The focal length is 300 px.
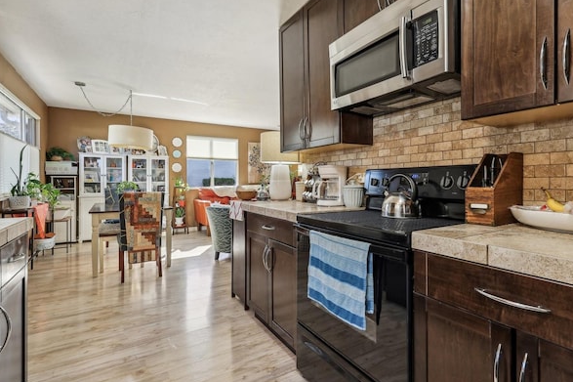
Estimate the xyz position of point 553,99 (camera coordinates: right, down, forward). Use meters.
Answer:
(0.89, -0.31, 0.97)

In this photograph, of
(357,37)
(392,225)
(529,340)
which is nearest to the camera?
(529,340)

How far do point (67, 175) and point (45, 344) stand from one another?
177 inches

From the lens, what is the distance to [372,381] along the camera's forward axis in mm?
1215

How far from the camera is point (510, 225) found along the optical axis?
1154mm

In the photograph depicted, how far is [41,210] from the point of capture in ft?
13.3

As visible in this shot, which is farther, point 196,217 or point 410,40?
point 196,217

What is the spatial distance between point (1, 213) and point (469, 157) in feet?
15.7

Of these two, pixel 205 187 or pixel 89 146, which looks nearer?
pixel 89 146

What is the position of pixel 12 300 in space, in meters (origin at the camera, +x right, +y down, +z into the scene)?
(-1.16, 0.46, 1.32)

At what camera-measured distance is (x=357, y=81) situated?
1.70 meters

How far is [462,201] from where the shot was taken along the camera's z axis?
1.36 meters

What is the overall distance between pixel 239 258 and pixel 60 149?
507 cm

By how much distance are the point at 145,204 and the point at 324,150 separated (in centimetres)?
221

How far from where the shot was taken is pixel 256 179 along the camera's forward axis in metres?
8.07

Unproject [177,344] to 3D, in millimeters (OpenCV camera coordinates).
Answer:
(-740, 1041, 2089)

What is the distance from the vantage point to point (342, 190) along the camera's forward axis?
7.09 ft

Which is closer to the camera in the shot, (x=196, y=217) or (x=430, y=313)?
(x=430, y=313)

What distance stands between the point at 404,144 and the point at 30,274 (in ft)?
14.2

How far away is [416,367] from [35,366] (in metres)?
2.16

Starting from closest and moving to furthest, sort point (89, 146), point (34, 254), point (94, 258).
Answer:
point (94, 258) < point (34, 254) < point (89, 146)

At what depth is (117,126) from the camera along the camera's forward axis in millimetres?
3922

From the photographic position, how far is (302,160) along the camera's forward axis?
2.95 m
